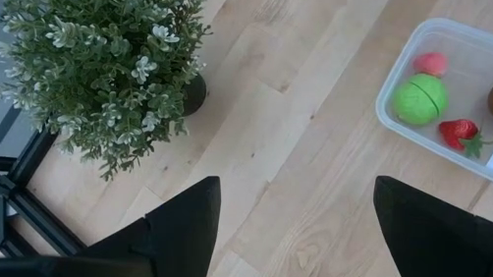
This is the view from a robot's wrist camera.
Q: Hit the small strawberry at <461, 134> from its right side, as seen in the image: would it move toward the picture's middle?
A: Yes
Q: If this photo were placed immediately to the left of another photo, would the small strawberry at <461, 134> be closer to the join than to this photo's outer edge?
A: Yes
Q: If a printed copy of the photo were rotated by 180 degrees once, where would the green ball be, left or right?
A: Left
